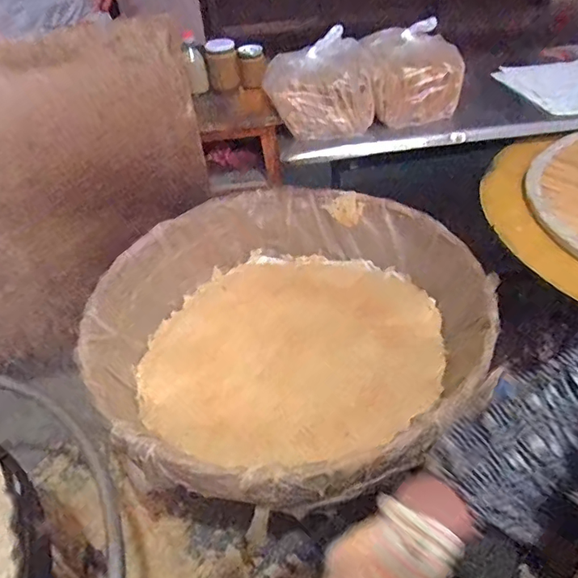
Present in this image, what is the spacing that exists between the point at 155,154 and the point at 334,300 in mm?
529

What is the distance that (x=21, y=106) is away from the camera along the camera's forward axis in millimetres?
1035

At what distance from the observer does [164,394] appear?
97.1 cm

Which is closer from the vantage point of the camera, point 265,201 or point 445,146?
point 445,146

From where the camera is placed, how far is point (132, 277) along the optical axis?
1.08 m

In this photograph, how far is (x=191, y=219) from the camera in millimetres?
1209

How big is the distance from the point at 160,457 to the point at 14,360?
844 mm

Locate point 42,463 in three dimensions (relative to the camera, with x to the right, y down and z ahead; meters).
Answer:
(-0.578, 0.409, 1.218)

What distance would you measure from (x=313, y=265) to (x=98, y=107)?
591 mm

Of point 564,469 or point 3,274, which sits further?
point 3,274

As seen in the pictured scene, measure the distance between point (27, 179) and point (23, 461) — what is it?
0.68m

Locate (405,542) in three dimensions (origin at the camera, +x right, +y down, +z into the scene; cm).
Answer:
(8.4, 18.1, 36.0)

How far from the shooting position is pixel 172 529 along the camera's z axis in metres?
1.10

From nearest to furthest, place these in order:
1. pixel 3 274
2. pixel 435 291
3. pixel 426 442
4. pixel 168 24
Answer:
pixel 426 442, pixel 168 24, pixel 435 291, pixel 3 274

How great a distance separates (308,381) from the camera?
1013 mm

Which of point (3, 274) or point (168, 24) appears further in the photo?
point (3, 274)

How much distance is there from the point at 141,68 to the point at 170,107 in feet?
0.32

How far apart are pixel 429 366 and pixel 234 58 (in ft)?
2.87

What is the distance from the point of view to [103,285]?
1.01m

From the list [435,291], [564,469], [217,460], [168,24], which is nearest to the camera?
[564,469]

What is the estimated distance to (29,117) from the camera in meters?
1.05

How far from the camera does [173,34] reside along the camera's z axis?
3.216 feet

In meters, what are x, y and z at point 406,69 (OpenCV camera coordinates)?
(0.267, -0.500, 1.112)
